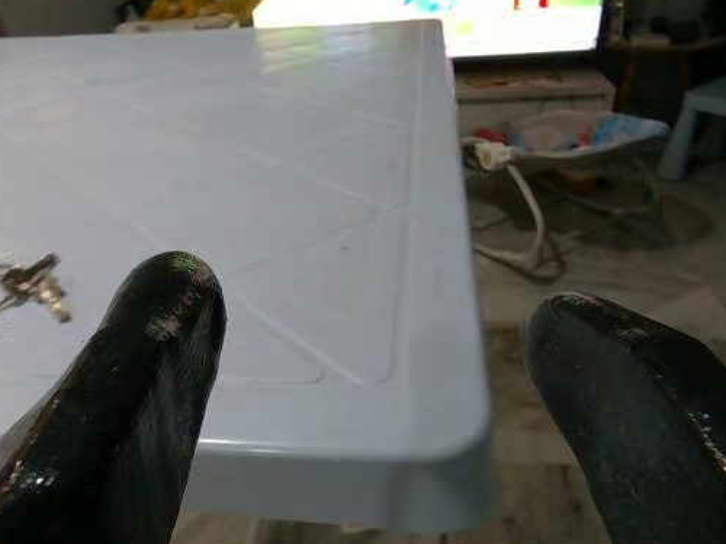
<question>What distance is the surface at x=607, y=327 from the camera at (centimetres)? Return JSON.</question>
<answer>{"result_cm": 8.4}</answer>
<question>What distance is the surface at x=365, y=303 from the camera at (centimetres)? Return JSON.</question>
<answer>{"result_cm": 28.5}</answer>
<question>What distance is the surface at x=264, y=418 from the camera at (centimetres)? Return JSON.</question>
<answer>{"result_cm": 23.0}</answer>
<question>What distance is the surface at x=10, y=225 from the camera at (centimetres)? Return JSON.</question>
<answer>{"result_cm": 39.4}</answer>
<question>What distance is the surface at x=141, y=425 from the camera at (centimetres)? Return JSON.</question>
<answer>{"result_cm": 6.5}</answer>
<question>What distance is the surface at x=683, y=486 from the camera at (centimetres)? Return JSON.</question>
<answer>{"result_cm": 6.8}</answer>
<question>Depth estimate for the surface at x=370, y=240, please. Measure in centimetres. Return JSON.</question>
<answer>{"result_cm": 33.6}</answer>
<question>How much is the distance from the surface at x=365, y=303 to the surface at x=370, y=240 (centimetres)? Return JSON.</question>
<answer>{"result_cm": 6.1}</answer>
